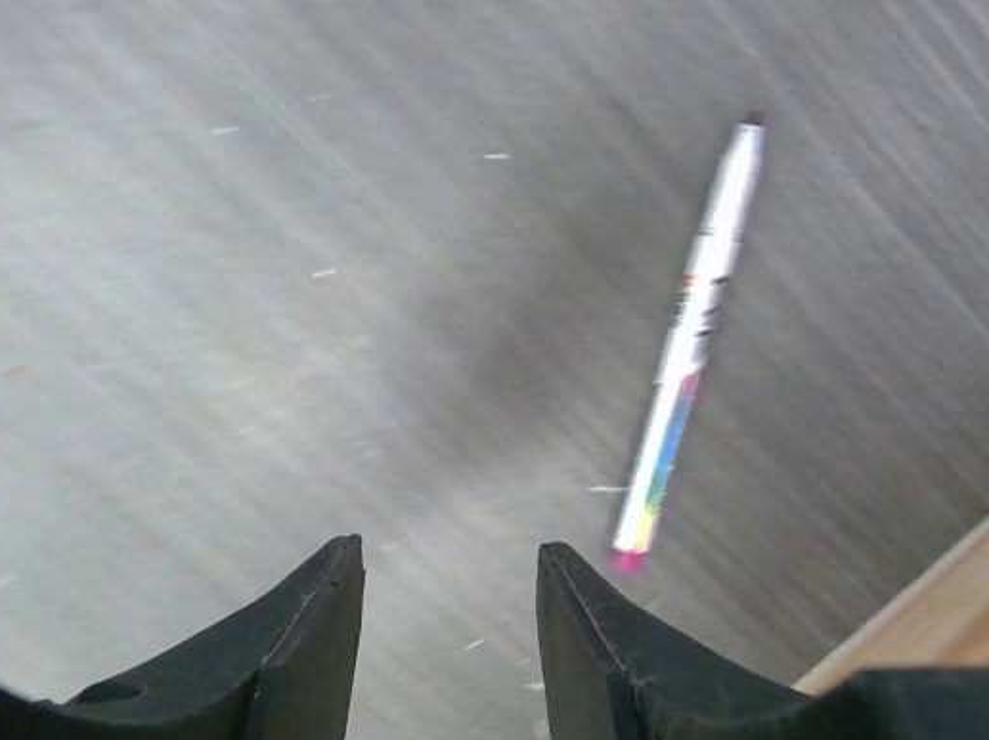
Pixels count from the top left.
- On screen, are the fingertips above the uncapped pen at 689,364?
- No.
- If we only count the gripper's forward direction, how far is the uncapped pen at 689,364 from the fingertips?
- 0.080 m or so.
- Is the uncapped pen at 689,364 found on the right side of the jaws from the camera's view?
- yes
